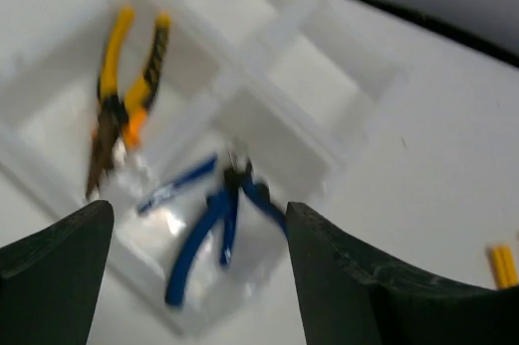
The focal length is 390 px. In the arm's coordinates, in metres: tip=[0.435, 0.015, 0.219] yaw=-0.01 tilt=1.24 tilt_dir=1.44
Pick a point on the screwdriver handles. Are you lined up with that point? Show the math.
Screwdriver handles: at (504, 266)
Spot straight below the gripper: (135, 257)
Offset right in the picture ≈ 0.409 m
Offset up in the picture ≈ 0.003 m
Picture right, in the arm's axes = (cos(yaw), sin(yaw)) = (cos(-0.01), sin(-0.01)) = (1.000, -0.010)
Picture up, in the arm's axes = (-sin(yaw), cos(yaw)) = (0.010, 1.000)
Move = offset right × picture right + offset up × picture up = 0.409 × (1.000, -0.010) + 0.003 × (0.010, 1.000) = (0.409, -0.001) m
Target = tip + move = (0.435, 0.015) + (0.409, -0.001) = (0.844, 0.014) m
Length of the move = √(0.409² + (-0.001)²) = 0.409 m
Lined up (within 0.02 m)? 0.409 ≥ 0.02, so no
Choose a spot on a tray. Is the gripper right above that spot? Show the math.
Tray: at (319, 75)
Spot straight below the gripper: (135, 257)
Offset right in the picture ≈ 0.193 m
Offset up in the picture ≈ 0.210 m
Picture right, in the arm's axes = (cos(yaw), sin(yaw)) = (cos(-0.01), sin(-0.01)) = (1.000, -0.010)
Picture up, in the arm's axes = (-sin(yaw), cos(yaw)) = (0.010, 1.000)
Move = offset right × picture right + offset up × picture up = 0.193 × (1.000, -0.010) + 0.210 × (0.010, 1.000) = (0.195, 0.208) m
Target = tip + move = (0.435, 0.015) + (0.195, 0.208) = (0.630, 0.223) m
Length of the move = √(0.195² + 0.208²) = 0.285 m
Lined up (within 0.02 m)? 0.285 ≥ 0.02, so no
